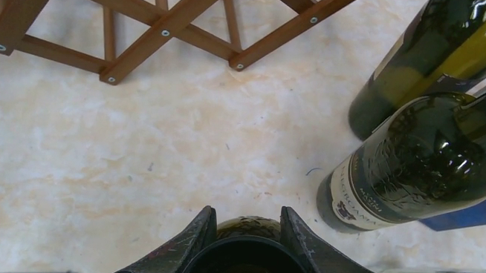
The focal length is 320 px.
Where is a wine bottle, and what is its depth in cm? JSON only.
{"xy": [470, 30], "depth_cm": 21.6}
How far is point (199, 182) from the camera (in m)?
0.37
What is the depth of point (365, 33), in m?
0.44
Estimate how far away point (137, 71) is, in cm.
39.7
